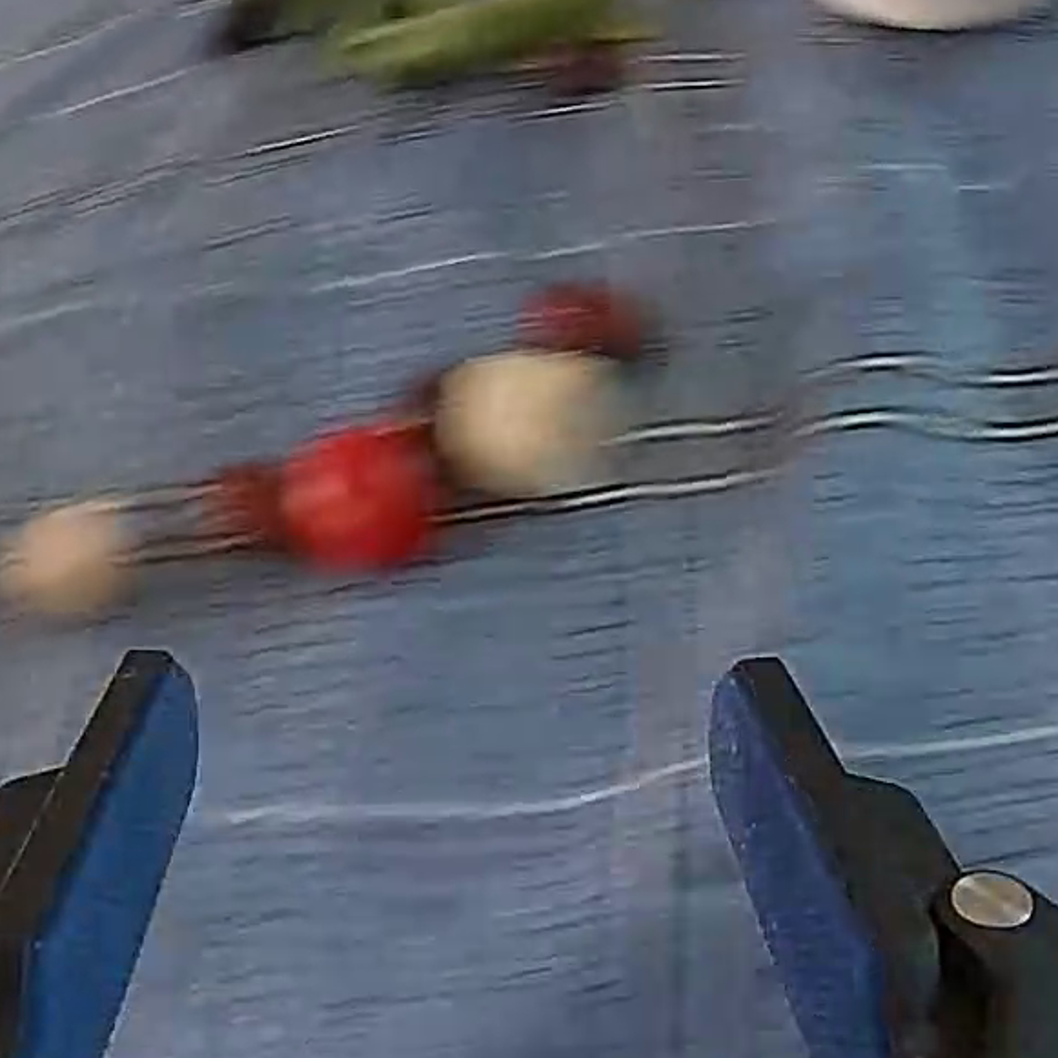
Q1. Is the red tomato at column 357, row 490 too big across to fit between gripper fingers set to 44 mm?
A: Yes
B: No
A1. B

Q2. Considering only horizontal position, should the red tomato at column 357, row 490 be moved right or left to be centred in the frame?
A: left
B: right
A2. B

